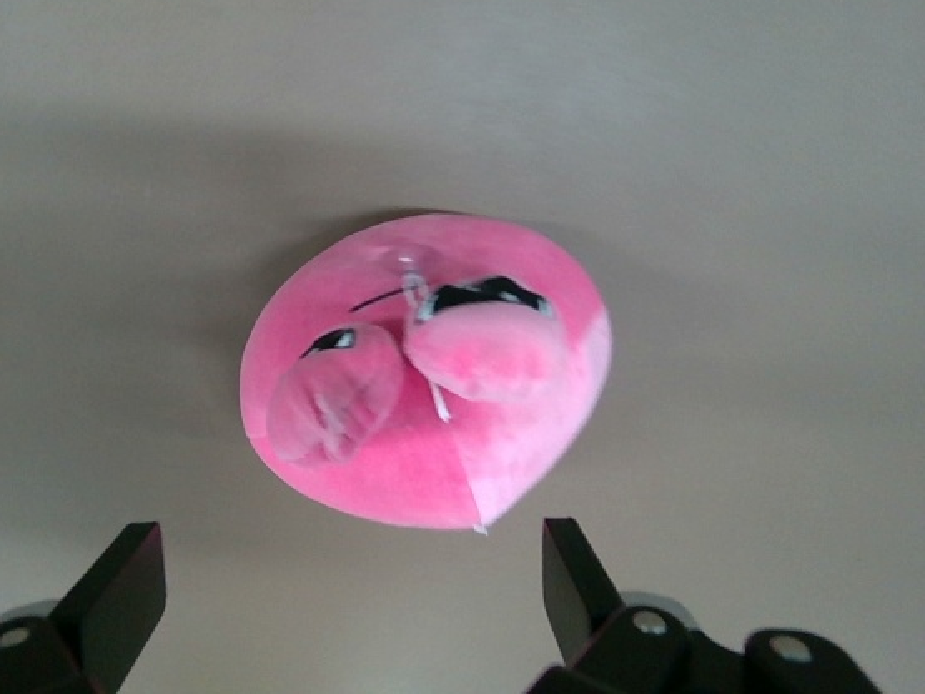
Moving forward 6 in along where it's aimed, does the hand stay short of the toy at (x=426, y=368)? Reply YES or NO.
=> NO.
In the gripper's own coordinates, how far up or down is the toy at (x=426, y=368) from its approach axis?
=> In gripper coordinates, the vertical correction needed to align with the toy at (x=426, y=368) is 1.1 in up.
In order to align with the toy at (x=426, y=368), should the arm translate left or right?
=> The toy at (x=426, y=368) is positioned to the gripper's right.
